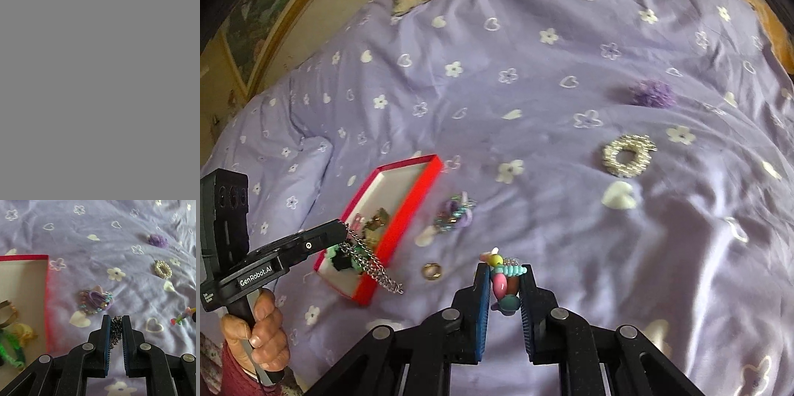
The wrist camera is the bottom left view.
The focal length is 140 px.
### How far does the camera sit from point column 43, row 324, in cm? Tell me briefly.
The estimated depth of point column 43, row 324 from the camera is 23.3 cm.

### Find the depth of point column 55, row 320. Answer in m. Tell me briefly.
Relative to the camera, point column 55, row 320 sits at a depth of 0.243 m.

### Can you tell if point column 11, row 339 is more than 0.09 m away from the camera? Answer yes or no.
Yes

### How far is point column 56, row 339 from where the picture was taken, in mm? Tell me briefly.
From where the picture was taken, point column 56, row 339 is about 221 mm away.

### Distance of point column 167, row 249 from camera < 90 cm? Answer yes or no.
Yes

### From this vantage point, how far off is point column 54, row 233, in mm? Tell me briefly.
Seen from the camera, point column 54, row 233 lies at a depth of 368 mm.

